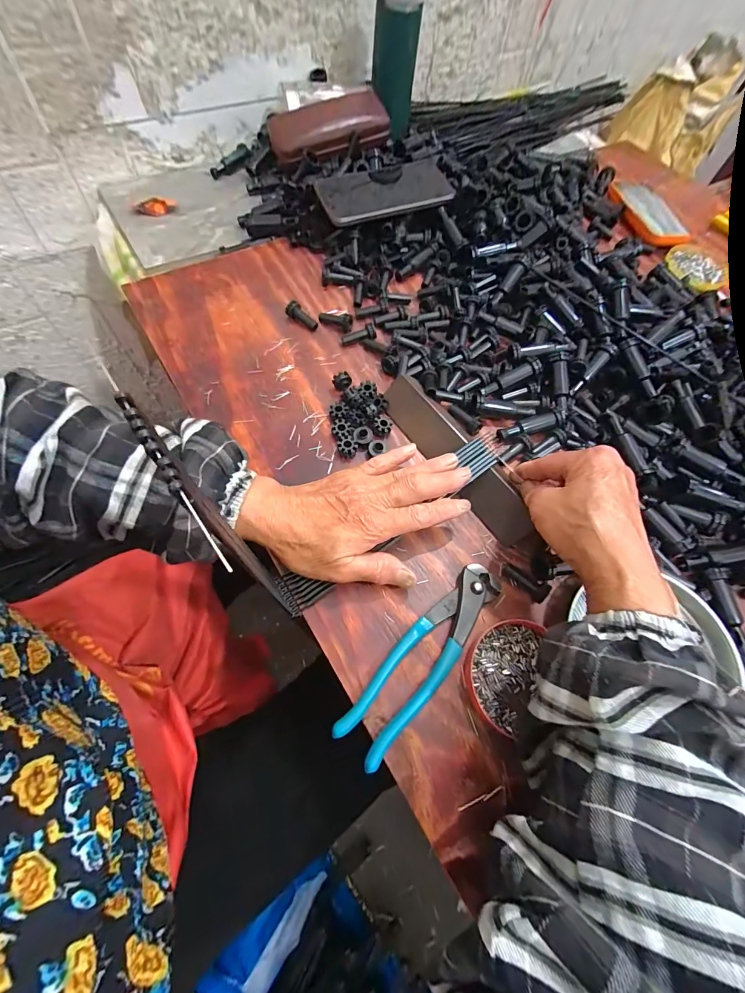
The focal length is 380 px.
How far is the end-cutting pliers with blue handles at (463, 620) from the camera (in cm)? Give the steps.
Edge pixels: (499, 586), (364, 768)
Real span ≈ 16.9 cm
Span in the image = √((499 - 364)² + (768 - 586)²) = 227 px
Depth = focal length · real span / span in the image = 380 · 16.9 / 227 = 28.3 cm
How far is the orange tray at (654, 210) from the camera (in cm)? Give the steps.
Edge pixels: (620, 181), (673, 246)
Real span ≈ 12.6 cm
Span in the image = √((673 - 620)² + (246 - 181)²) = 84 px
Depth = focal length · real span / span in the image = 380 · 12.6 / 84 = 57.0 cm
